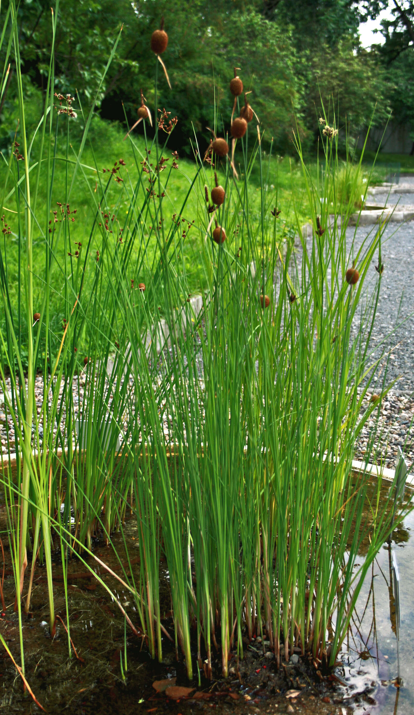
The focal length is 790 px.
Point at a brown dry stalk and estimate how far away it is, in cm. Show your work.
Position in the image: (71, 640)
Opposite edges: (58, 615), (81, 662)
Span in pixels = √((81 - 58)² + (662 - 615)²) = 52 px
Real span ≈ 6.3 cm
Distance from the camera = focal length × real span / span in pixels = 790 × 6.3 / 52 = 95.7 cm
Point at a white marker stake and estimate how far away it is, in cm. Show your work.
Position in the image: (400, 480)
Opposite edges: (391, 525), (400, 447)
Span in pixels = √((400 - 391)² + (525 - 447)²) = 79 px
Real span ≈ 10.8 cm
Distance from the camera = focal length × real span / span in pixels = 790 × 10.8 / 79 = 108.0 cm
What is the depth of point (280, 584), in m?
0.940
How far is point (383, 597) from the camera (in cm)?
107.3
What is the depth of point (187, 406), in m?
0.897
